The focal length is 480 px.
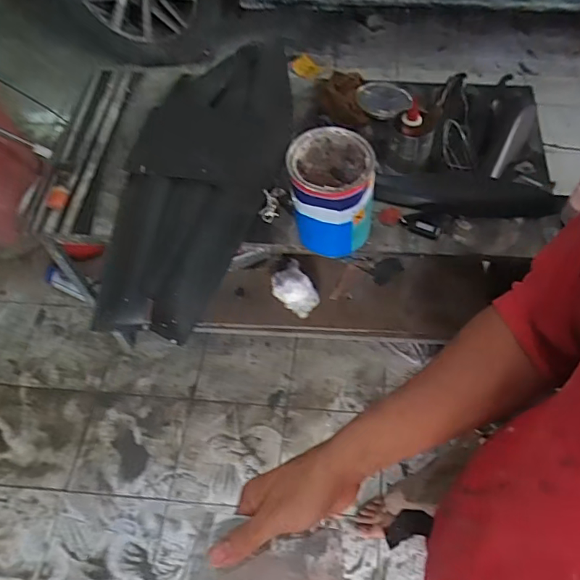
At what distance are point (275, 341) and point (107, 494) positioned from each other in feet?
2.34

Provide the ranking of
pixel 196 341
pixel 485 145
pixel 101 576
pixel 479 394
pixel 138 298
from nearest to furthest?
pixel 479 394
pixel 138 298
pixel 485 145
pixel 101 576
pixel 196 341

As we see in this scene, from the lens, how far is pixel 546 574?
255 mm

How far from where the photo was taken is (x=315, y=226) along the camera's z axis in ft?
3.56

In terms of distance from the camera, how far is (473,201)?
3.616 ft

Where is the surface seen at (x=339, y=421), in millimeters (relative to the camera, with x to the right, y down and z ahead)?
(163, 427, 1522)

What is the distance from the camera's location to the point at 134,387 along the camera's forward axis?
5.663 ft

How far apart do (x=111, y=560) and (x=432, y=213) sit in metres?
1.31

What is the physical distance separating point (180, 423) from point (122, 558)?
0.41 meters

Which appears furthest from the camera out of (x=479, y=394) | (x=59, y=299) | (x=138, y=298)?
(x=59, y=299)

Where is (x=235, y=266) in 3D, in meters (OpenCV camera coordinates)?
(-0.182, -0.079, 1.696)

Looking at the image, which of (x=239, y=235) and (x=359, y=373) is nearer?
(x=239, y=235)

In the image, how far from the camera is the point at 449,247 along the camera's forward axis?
1068 mm

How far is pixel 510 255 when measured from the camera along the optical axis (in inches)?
41.08

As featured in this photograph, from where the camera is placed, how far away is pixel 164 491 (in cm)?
147.6

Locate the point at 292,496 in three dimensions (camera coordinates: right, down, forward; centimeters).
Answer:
(0.2, 16.7, 37.9)

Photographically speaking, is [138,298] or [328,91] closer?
[138,298]

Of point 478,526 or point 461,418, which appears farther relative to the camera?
point 461,418

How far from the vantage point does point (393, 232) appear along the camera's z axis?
3.598 feet

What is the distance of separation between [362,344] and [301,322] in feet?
0.78

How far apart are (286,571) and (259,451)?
1.15 m

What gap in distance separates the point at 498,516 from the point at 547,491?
2.61 inches

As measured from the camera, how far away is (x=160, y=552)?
1387 millimetres
